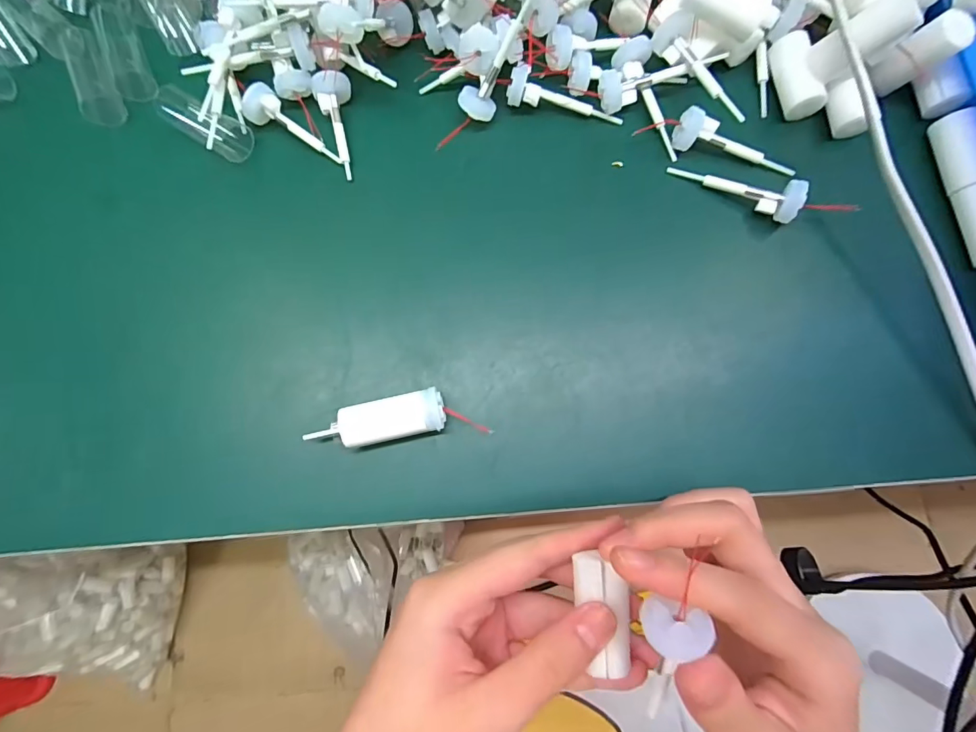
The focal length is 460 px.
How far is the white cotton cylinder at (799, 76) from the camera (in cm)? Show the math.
Edges: (782, 37), (808, 116)
True size ≈ 4.6 cm
Size in the image = √((808 − 782)² + (116 − 37)²) = 83 px
Distance = focal length × true size / size in the image = 460 × 4.6 / 83 = 25.5 cm
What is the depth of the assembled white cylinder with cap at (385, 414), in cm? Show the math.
Edges: (302, 439), (471, 420)
True size ≈ 8.3 cm
Size in the image = √((471 − 302)² + (439 − 420)²) = 170 px
Distance = focal length × true size / size in the image = 460 × 8.3 / 170 = 22.5 cm
